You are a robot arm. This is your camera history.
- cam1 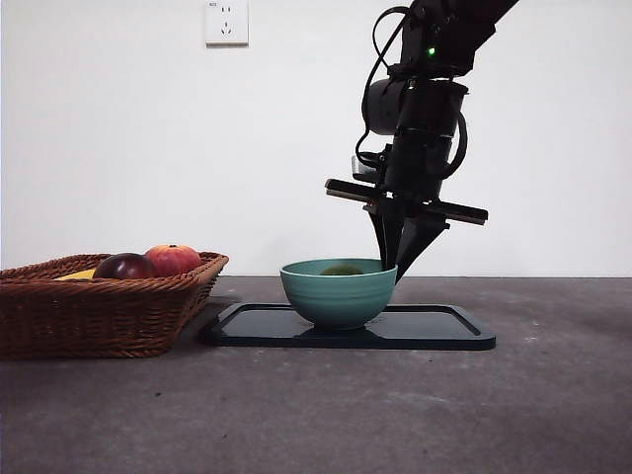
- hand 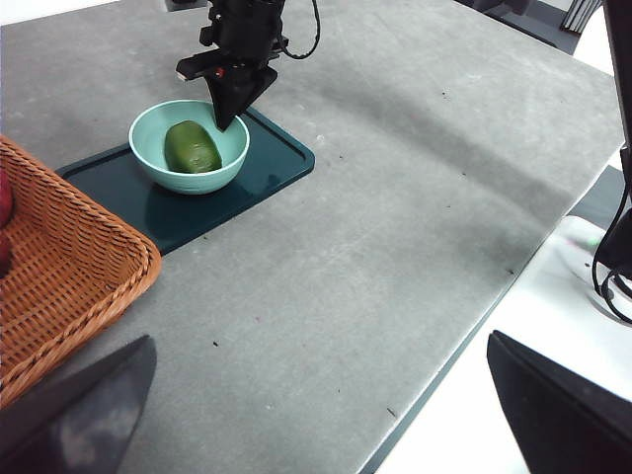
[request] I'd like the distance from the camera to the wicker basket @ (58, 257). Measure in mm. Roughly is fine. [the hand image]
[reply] From the lens, the wicker basket @ (58, 257) is about 424 mm away.
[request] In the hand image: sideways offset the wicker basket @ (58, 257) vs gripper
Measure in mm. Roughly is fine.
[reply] The TCP must translate sideways to align with the wicker basket @ (58, 257), by 250 mm to the left.
